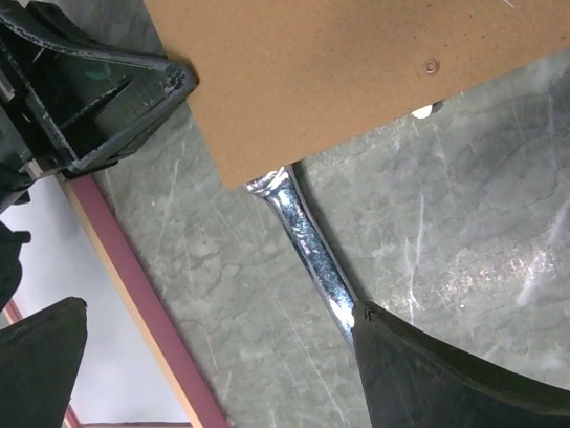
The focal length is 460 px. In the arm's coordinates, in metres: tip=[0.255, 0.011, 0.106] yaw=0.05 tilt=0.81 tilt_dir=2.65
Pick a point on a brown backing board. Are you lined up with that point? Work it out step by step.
Brown backing board: at (308, 65)
Where the gripper would land if lowered vertically: (361, 217)
Gap right in the image ≈ -0.027 m
Gap up in the image ≈ 0.065 m
Image right, in the arm's axes = (cos(yaw), sin(yaw)) = (cos(0.05), sin(0.05)) = (0.999, 0.050)
Image up, in the arm's axes = (-sin(yaw), cos(yaw)) = (-0.050, 0.999)
Move = gap right × image right + gap up × image up = -0.027 × (0.999, 0.050) + 0.065 × (-0.050, 0.999) = (-0.030, 0.064) m
Goal = tip + move = (0.255, 0.011) + (-0.030, 0.064) = (0.225, 0.075) m
Length of the move = √((-0.030)² + 0.064²) = 0.071 m
Lined up (within 0.02 m)? 0.071 ≥ 0.02, so no
